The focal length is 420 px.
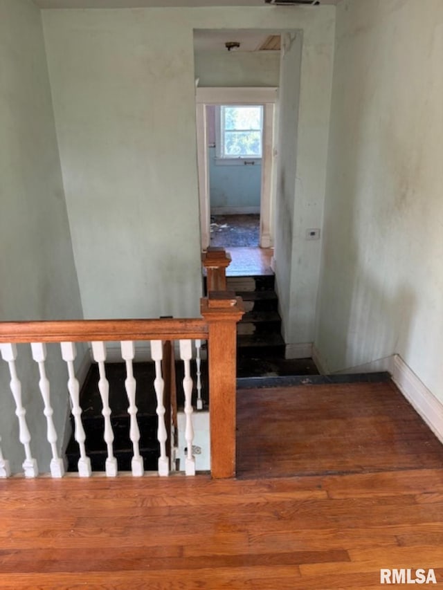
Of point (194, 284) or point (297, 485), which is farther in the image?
point (194, 284)

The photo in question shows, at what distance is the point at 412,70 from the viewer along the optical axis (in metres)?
2.28

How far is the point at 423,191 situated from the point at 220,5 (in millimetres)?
2329

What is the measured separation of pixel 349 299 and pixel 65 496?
2.43 metres

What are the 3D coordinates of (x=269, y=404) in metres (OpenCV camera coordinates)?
(0.30, 0.68, 2.61)

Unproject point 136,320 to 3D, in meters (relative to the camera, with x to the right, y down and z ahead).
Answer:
(-0.35, 0.10, 1.72)

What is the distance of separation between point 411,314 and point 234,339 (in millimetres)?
1273

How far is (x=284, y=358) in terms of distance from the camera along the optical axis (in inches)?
179

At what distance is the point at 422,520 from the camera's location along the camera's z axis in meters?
1.74

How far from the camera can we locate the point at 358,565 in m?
1.56

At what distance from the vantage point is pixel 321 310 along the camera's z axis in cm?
414

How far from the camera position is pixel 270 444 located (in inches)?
88.2

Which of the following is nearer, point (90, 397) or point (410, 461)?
point (410, 461)

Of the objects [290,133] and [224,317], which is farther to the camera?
[290,133]

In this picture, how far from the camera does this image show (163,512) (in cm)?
177

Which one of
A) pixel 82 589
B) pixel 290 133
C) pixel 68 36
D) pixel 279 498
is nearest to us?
pixel 82 589

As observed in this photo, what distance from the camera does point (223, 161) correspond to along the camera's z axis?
27.7ft

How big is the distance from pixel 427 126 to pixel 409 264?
0.73 metres

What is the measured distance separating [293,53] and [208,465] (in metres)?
3.71

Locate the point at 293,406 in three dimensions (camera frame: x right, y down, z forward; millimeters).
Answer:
(440, 684, 2590)

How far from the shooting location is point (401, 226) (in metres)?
2.48

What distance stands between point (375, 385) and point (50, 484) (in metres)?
1.96

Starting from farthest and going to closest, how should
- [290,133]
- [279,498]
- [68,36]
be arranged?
[290,133] > [68,36] > [279,498]
